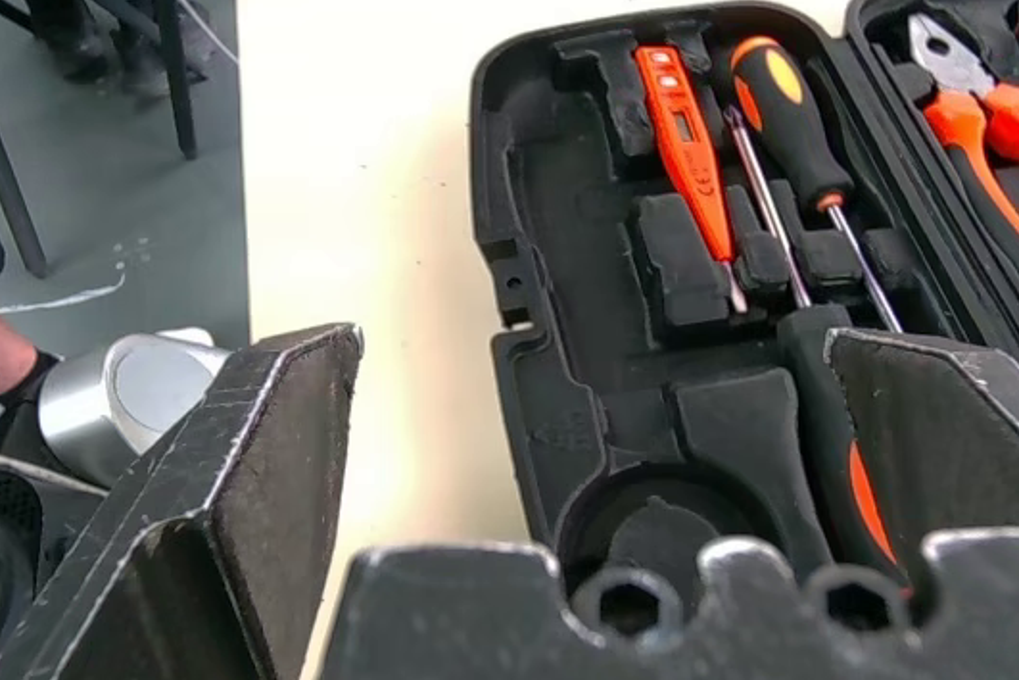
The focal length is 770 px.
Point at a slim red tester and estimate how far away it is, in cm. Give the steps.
Pixel: (680, 141)
Opposite edges: (673, 185), (719, 170)
Size in the image = √((719 - 673)² + (185 - 170)²) = 48 px
Real size ≈ 1.7 cm
Depth = focal length · real size / size in the image = 770 · 1.7 / 48 = 27.3 cm
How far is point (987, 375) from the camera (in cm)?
7.3
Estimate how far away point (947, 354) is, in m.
0.077
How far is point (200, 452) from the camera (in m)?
0.062
